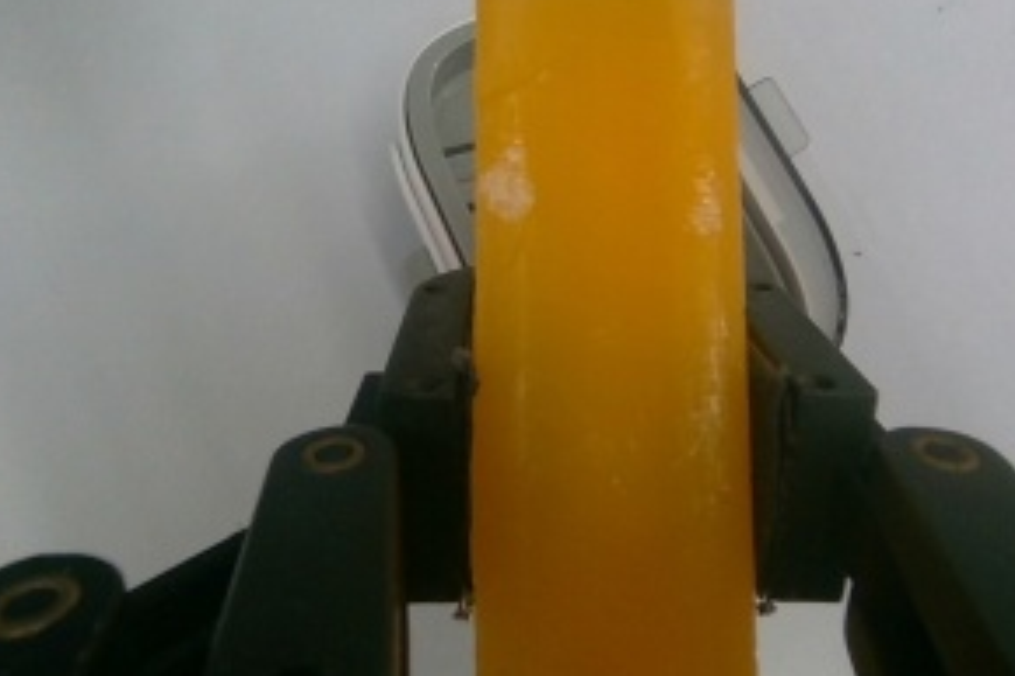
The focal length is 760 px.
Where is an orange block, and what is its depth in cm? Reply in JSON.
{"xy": [614, 558], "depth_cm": 7.6}
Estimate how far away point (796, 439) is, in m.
0.07
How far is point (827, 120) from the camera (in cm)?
25.1
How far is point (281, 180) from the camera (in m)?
0.24
